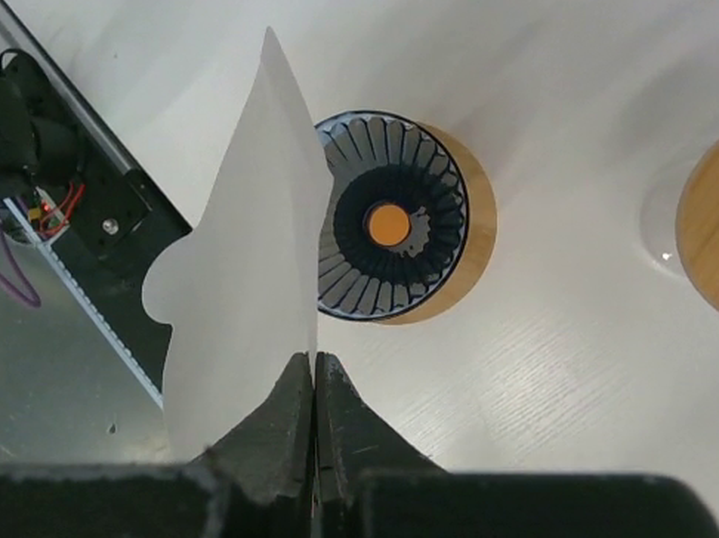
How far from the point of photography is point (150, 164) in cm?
52.3

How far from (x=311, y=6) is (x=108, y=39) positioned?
19.4 centimetres

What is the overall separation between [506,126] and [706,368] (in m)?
0.24

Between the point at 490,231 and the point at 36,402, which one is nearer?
the point at 490,231

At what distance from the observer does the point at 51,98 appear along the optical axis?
0.53 m

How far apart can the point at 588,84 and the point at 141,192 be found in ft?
1.25

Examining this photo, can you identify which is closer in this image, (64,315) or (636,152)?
(636,152)

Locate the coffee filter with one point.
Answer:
(241, 260)

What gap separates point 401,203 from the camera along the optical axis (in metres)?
0.34

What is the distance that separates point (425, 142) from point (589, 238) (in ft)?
0.79

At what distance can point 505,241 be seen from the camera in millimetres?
466

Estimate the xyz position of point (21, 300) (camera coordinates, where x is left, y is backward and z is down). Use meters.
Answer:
(0.342, -0.559, 0.032)

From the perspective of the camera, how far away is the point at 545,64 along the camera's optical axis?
45.1 centimetres

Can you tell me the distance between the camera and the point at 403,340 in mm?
490

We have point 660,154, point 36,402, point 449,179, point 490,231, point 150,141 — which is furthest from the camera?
point 36,402

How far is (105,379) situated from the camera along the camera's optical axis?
0.55 metres

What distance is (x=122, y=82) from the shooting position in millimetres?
523

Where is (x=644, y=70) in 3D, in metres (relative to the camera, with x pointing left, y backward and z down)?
(-0.206, -0.438, -0.144)
